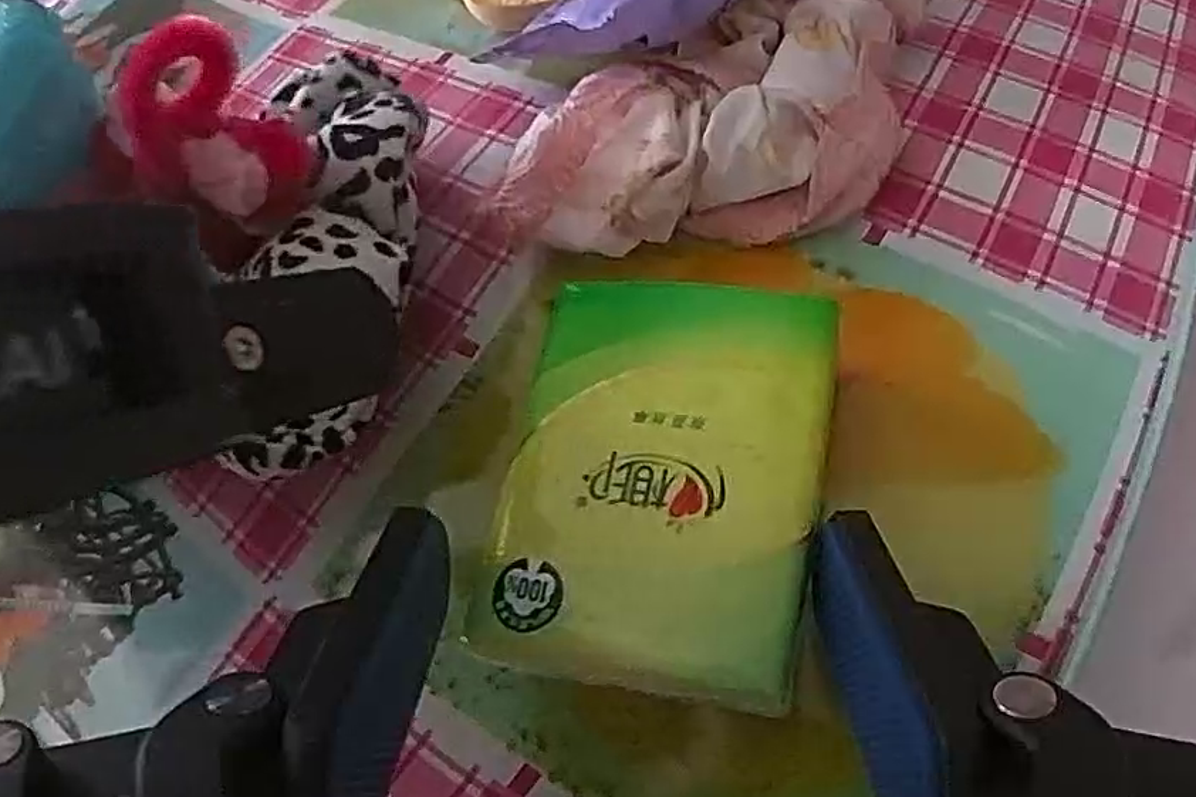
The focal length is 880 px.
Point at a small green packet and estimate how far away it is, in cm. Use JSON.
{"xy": [658, 503], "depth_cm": 11.7}
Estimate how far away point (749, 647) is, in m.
0.10
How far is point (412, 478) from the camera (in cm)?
15.7
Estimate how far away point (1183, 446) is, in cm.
12.6
